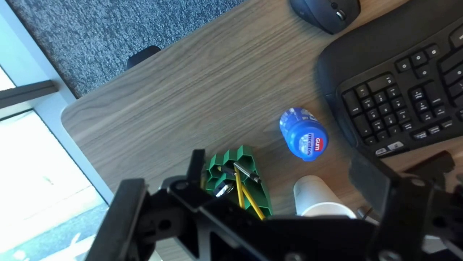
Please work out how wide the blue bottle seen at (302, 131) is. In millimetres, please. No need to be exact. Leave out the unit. 54
